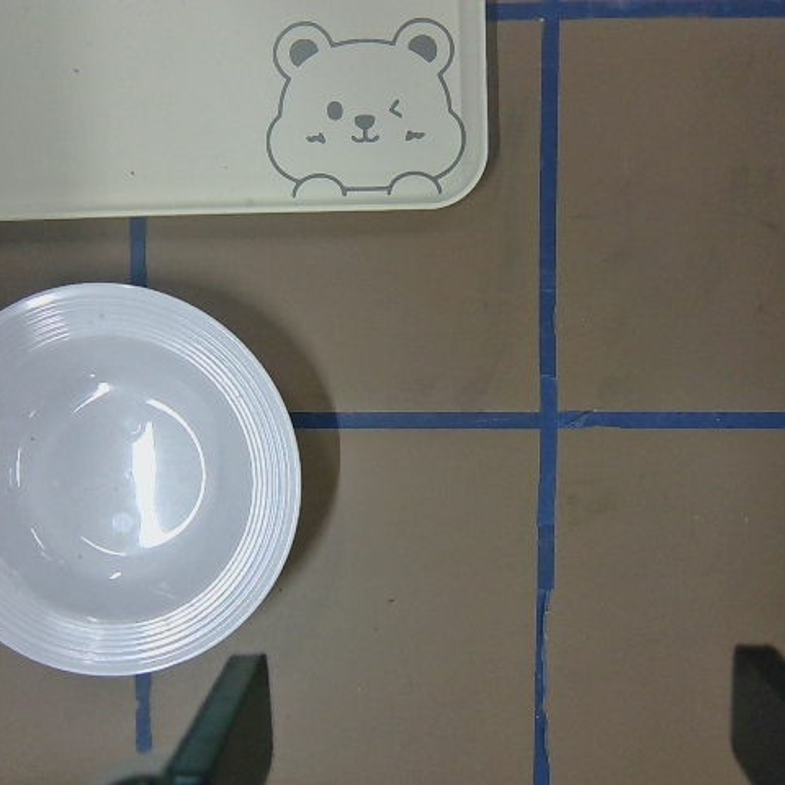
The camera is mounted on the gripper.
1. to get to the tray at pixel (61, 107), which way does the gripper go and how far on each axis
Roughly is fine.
left: 235 mm, up: 199 mm, forward: 302 mm
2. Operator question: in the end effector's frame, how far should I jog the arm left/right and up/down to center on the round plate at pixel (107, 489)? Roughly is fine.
left: 211 mm, down: 27 mm
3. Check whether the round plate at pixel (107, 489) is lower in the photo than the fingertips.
no
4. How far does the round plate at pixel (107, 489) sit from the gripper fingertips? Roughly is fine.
360 mm
